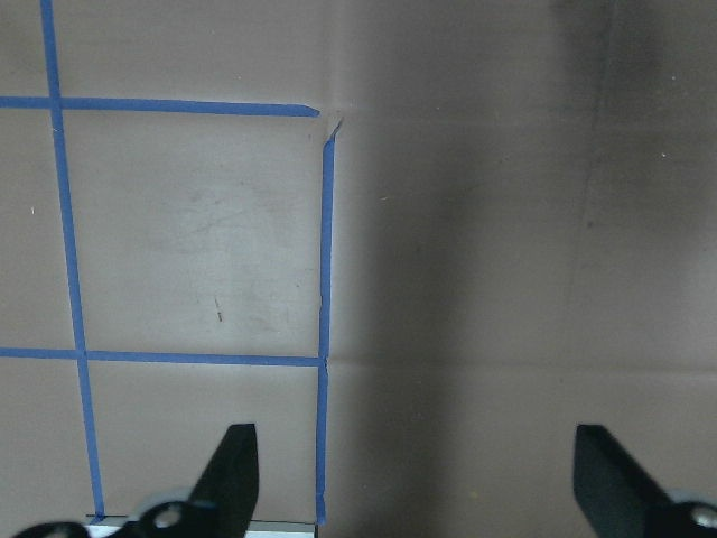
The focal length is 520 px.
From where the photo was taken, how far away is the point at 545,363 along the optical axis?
516mm

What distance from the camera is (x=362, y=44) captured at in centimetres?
44.2

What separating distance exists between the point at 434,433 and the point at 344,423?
0.093 m

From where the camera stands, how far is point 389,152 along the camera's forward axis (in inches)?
18.30

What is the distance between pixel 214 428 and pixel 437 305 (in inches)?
10.21

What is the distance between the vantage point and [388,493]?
552 mm

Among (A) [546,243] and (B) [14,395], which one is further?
(B) [14,395]

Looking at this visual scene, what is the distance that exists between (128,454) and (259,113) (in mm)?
371

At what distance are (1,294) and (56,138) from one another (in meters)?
0.161

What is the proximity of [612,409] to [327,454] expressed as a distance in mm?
295

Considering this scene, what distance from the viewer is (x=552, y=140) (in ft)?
1.519

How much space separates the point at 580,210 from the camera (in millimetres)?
478

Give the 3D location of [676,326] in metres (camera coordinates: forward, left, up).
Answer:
(0.508, -0.308, -0.055)

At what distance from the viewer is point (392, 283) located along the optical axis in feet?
1.623

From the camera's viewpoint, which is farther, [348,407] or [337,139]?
[348,407]

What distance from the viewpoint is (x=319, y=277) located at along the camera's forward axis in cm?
49.3

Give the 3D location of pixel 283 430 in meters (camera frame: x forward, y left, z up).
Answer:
(0.532, 0.079, -0.164)

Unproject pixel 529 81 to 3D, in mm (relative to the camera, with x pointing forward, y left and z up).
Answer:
(451, -145, 165)

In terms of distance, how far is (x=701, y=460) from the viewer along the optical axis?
0.546 metres

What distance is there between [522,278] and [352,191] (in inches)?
7.14

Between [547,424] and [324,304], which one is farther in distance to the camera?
[547,424]
